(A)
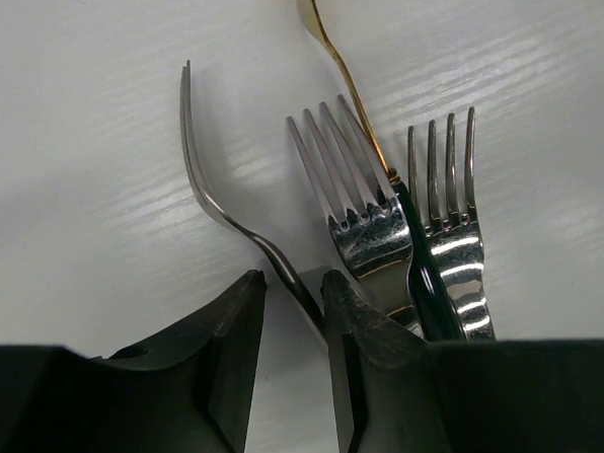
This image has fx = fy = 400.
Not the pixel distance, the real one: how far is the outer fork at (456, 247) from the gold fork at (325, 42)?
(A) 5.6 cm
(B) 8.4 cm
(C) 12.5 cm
B
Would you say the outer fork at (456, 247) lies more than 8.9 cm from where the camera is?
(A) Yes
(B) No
A
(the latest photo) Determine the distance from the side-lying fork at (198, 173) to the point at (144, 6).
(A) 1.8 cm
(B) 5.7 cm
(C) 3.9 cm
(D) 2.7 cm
B
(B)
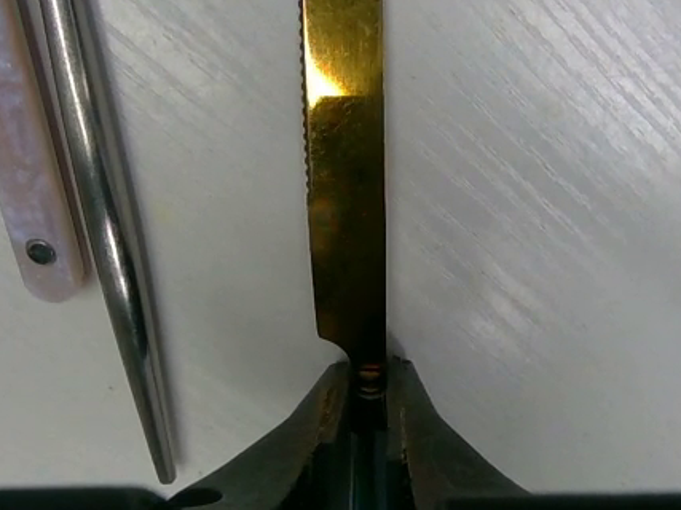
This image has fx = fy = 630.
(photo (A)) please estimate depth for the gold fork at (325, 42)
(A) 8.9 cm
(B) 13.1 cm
B
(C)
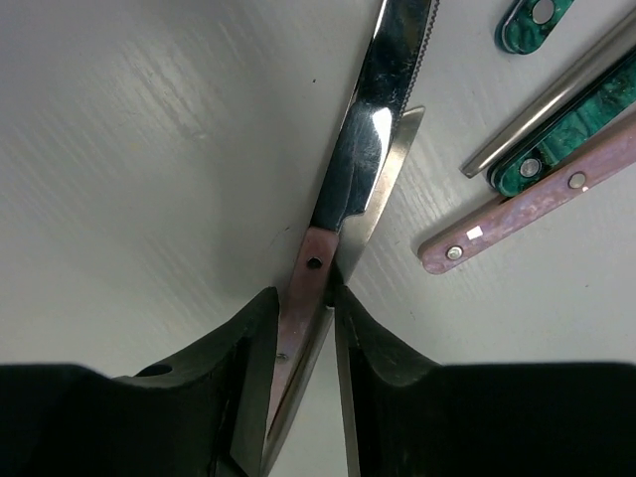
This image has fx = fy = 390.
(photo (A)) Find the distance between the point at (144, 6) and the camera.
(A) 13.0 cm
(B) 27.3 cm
A
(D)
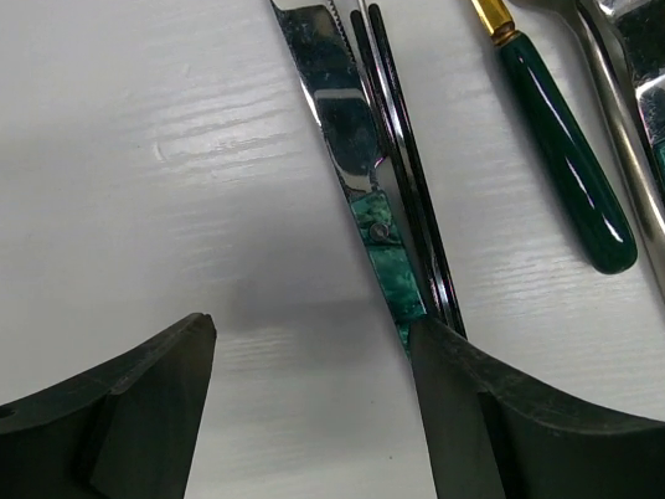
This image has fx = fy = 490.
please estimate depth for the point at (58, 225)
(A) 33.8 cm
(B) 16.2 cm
B
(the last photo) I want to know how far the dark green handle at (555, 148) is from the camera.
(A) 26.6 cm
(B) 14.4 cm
B
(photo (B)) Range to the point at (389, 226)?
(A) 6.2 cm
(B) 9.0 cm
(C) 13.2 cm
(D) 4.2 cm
C
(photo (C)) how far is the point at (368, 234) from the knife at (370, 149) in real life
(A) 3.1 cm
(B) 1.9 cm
A
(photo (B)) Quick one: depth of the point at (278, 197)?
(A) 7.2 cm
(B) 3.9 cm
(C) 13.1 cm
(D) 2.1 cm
C
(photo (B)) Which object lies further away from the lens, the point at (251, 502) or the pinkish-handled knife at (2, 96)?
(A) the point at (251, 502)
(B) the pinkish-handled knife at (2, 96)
B
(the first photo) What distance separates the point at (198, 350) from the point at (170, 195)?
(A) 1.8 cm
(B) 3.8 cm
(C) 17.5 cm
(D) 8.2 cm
D
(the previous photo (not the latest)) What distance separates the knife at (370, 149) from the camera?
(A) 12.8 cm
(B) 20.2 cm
A
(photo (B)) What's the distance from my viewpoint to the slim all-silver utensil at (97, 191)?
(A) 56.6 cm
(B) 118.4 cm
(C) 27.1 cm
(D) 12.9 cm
D
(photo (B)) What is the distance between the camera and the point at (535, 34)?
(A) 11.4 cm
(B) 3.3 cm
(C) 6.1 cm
A
